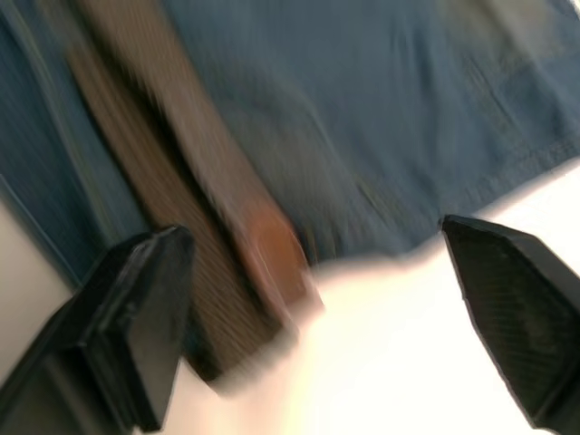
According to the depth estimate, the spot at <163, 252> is 76 millimetres from the camera.
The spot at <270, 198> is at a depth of 139 millimetres.
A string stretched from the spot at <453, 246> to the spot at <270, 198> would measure 69 millimetres.
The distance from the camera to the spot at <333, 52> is 185 millimetres.
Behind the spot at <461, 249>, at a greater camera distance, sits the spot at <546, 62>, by 169 millimetres.
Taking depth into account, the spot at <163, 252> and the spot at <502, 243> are 71 millimetres apart.
